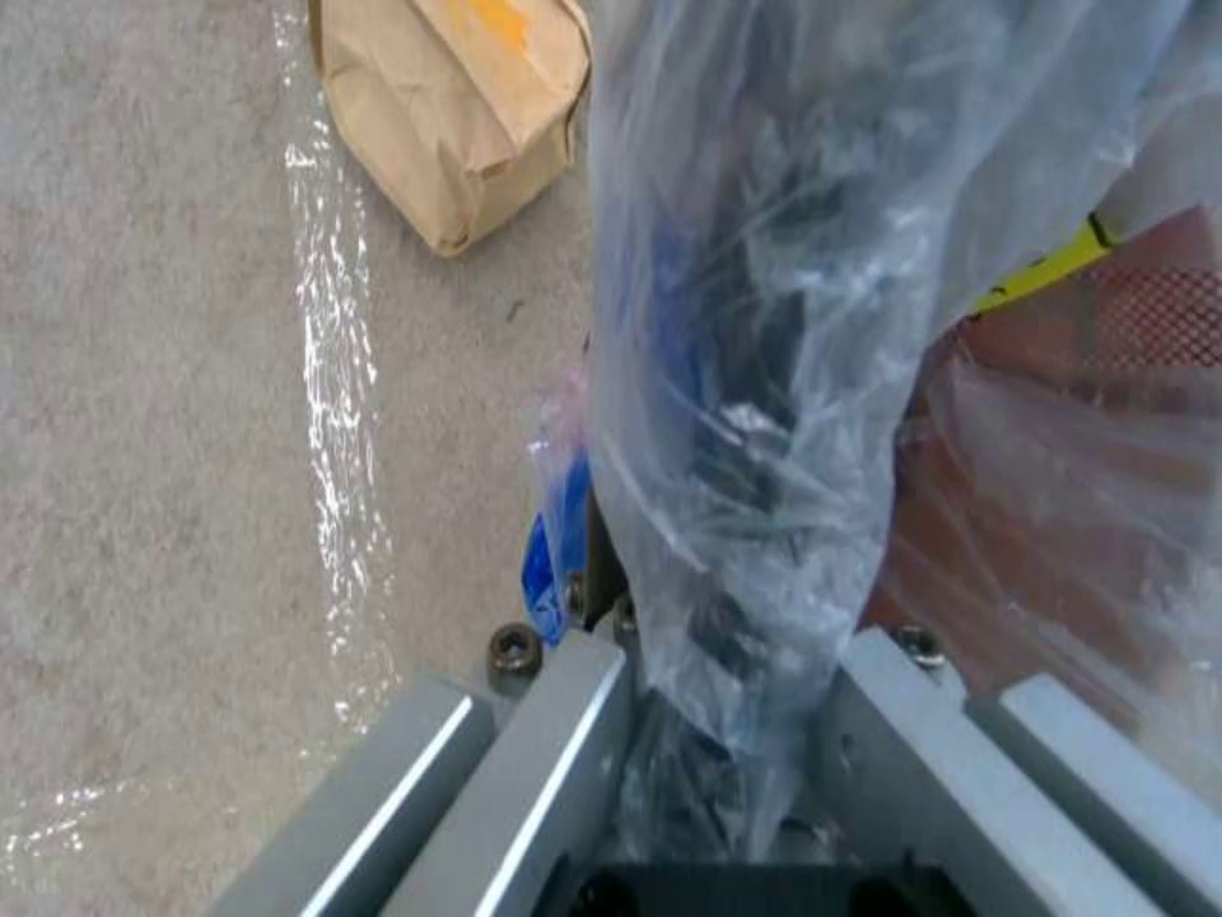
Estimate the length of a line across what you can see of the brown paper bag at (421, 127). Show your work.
Actual size ≈ 13.5 cm
Opposite edges: (337, 127), (572, 127)
Size in pixels = 572 - 337 = 235 px
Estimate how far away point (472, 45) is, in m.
0.307
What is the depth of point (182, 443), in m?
0.358
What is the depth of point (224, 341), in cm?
36.1
